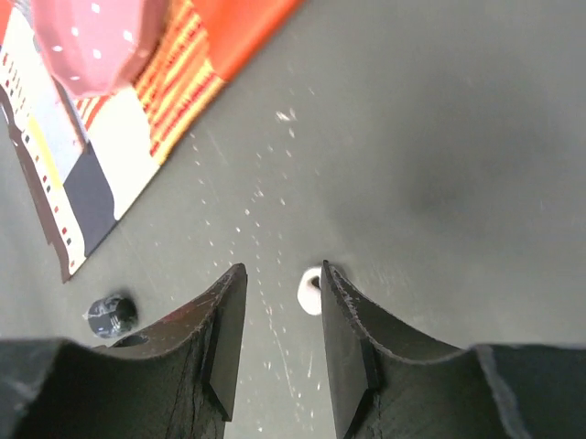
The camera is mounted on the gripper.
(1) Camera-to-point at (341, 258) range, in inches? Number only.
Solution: 7.7
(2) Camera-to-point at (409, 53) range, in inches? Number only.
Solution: 6.2
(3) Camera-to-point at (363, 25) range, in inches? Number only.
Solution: 6.6
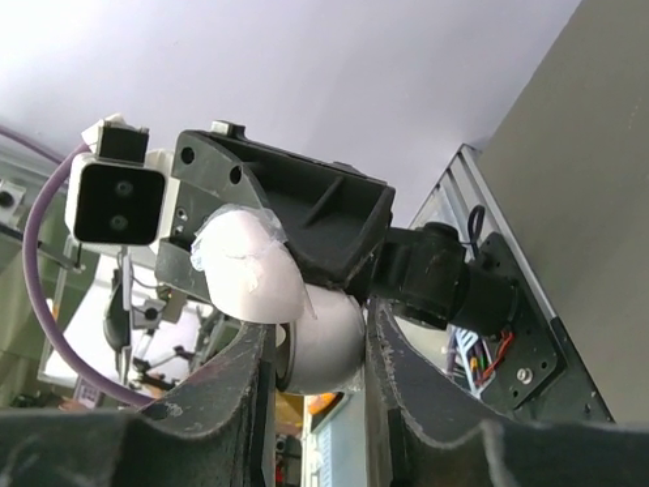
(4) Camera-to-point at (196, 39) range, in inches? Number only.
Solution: 25.7
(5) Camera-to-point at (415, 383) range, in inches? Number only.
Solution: 3.4
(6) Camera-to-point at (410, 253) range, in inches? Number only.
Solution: 17.5
